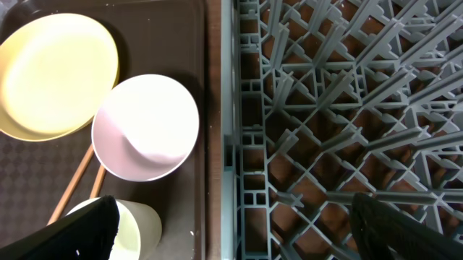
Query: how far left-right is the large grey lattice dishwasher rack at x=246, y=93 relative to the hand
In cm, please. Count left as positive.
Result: -1.9
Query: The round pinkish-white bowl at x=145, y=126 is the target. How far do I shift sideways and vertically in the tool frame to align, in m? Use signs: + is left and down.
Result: [+0.107, +0.049]
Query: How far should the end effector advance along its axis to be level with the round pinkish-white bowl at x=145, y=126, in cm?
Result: 19.8
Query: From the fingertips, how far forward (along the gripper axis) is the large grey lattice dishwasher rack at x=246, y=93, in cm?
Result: 20.9
